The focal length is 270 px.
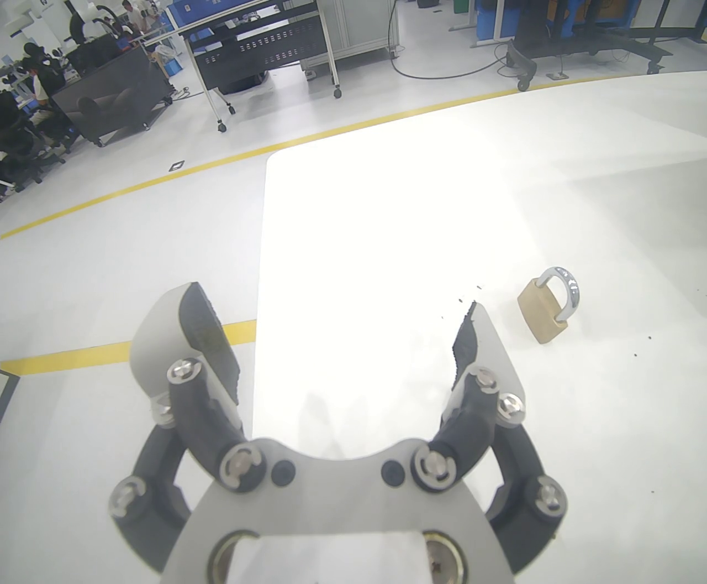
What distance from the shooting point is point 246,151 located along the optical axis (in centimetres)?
199.0

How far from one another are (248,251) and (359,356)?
50.02 inches

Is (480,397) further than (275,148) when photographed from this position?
No

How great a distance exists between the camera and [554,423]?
18.4cm

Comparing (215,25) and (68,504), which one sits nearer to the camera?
(68,504)

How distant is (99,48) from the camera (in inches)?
93.47

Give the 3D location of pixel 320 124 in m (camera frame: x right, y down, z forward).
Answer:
(-0.172, -1.267, 1.967)

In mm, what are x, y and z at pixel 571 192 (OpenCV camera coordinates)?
(262, -113, 288)

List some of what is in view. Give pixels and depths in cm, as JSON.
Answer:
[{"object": "small brass padlock", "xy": [542, 313], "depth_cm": 20.2}, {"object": "silver shackle", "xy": [569, 291], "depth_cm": 17.3}]

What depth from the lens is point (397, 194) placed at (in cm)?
34.1

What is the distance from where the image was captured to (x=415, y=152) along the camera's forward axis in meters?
0.381

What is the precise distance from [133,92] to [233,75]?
163.2 centimetres

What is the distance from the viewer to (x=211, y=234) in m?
1.513

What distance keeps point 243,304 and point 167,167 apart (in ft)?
5.843

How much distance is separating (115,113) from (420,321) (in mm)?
4160

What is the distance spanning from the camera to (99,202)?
6.892ft

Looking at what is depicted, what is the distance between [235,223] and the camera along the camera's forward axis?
4.992 ft

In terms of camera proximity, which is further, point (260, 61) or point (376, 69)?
point (376, 69)
